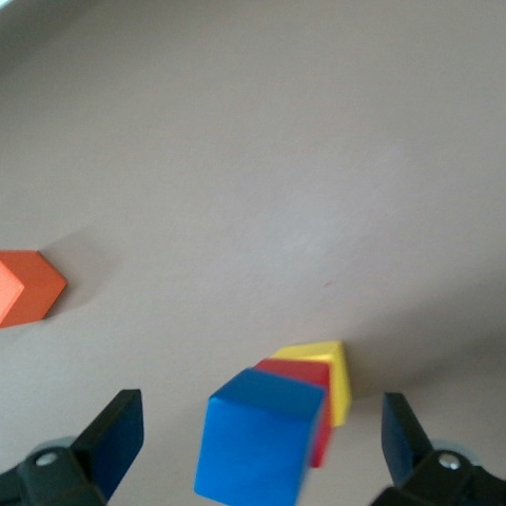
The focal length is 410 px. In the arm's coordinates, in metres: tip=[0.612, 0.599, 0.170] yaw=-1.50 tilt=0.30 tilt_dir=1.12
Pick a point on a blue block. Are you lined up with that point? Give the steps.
Blue block: at (257, 447)
Going straight down, the gripper lands at: (271, 397)
Gap right in the picture ≈ -0.003 m
Gap up in the picture ≈ -0.018 m
Picture right, in the arm's axes = (cos(yaw), sin(yaw)) = (cos(-1.50), sin(-1.50)) = (0.071, -0.997)
Picture up, in the arm's axes = (-sin(yaw), cos(yaw)) = (0.997, 0.071)
Move = gap right · picture right + gap up · picture up = -0.003 · (0.071, -0.997) + (-0.018) · (0.997, 0.071) = (-0.018, 0.002) m
Goal = tip + move = (0.612, 0.599) + (-0.018, 0.002) = (0.594, 0.601) m
Distance to move = √((-0.018)² + 0.002²) = 0.018 m
Lined up (within 0.02 m)? 0.018 < 0.02, so yes
